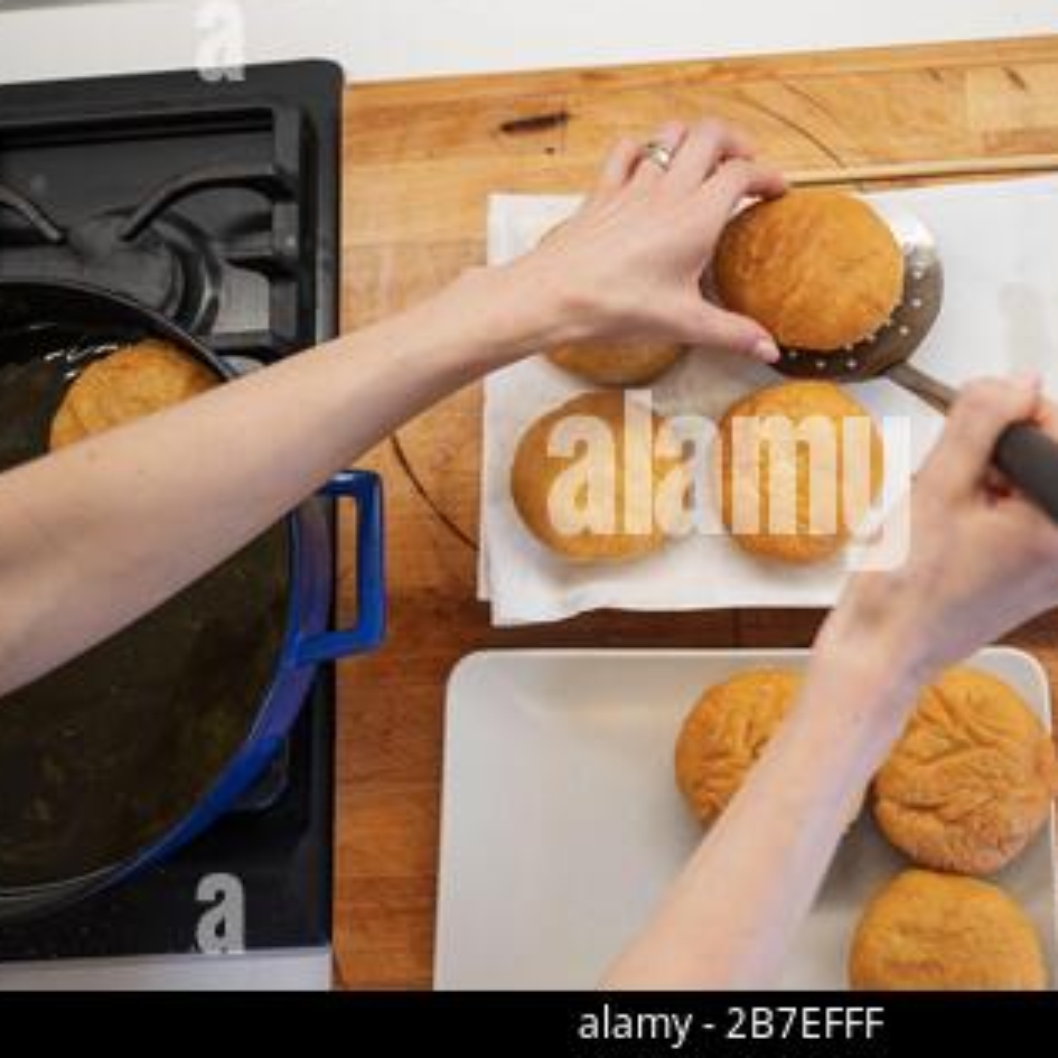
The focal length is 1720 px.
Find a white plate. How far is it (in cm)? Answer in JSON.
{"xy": [626, 817], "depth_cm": 92.0}
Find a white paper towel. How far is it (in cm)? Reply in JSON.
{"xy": [992, 320], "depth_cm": 94.8}
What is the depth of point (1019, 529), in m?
0.679
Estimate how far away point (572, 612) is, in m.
0.921
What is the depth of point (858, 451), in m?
0.905
